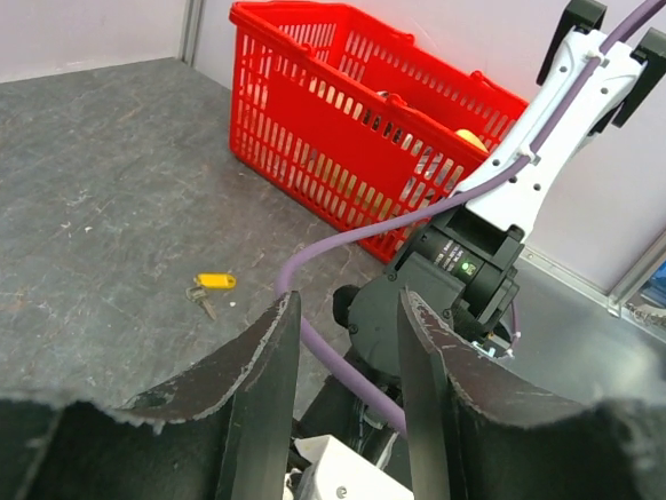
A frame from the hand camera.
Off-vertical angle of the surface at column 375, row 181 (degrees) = 9 degrees
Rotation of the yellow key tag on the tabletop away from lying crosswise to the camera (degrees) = 16 degrees
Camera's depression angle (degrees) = 37 degrees
